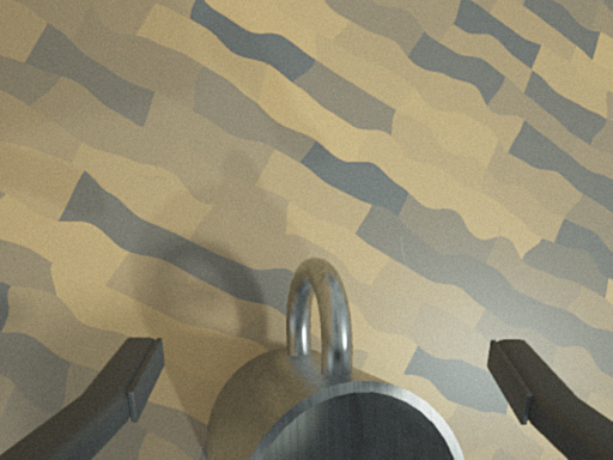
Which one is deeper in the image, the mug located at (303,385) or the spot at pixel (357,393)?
The spot at pixel (357,393).
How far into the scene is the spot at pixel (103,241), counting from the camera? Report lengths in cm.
About 19.2cm.
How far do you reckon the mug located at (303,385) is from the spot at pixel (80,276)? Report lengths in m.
Just about 0.103m.
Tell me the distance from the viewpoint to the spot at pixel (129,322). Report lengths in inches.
Maybe 7.5in.
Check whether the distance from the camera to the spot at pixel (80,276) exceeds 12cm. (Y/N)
Y.
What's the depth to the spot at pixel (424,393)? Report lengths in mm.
224mm or so.
